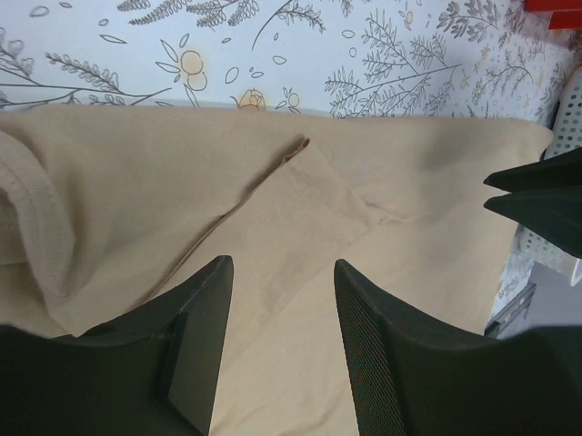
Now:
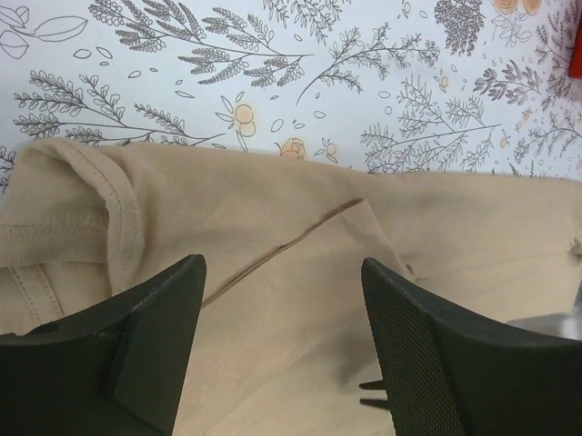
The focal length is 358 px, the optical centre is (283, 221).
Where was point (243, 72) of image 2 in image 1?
[185, 8]
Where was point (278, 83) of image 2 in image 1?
[230, 21]
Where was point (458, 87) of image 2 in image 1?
[423, 24]
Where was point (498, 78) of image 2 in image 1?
[461, 13]
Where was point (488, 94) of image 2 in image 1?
[451, 30]
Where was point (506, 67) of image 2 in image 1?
[469, 1]
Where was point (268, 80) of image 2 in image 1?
[217, 18]
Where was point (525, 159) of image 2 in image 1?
[481, 100]
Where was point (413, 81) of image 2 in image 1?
[378, 17]
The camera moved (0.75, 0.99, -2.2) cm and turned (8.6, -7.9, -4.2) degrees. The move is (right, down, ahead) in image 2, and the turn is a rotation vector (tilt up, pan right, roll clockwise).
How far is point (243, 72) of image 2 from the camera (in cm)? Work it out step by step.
Same point in image 1: (185, 8)
Lens distortion: small
With the camera's turn undone = (185, 8) rotated by (-8.6, 7.9, 4.2) degrees = (254, 75)
Shift in x = 254 - 243 = 11 px
Pixels from centre = 254 - 283 = -29 px
Depth = (focal length · move right - pixels from centre · move ahead) / shift = (358 · 0.75 - (-29) · (-2.2)) / 11 = (268.5 - 63.8) / 11 = 204.7 / 11 = 18.6 cm
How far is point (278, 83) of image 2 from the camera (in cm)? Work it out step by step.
Same point in image 1: (230, 21)
Lens distortion: small
With the camera's turn undone = (230, 21) rotated by (-8.6, 7.9, 4.2) degrees = (293, 86)
Shift in x = 293 - 278 = 15 px
Pixels from centre = 293 - 283 = 10 px
Depth = (focal length · move right - pixels from centre · move ahead) / shift = (358 · 0.75 - 10 · (-2.2)) / 15 = (268.5 - (-22)) / 15 = 290.5 / 15 = 19.4 cm
